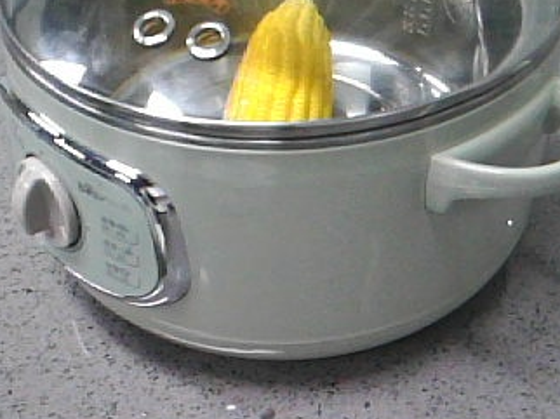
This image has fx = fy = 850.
- Is it wrong to say the round knob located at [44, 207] isn't to the left of the corn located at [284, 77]?
- yes
- Which vertical rule-of-thirds line is the round knob farther from: right or left?
- right
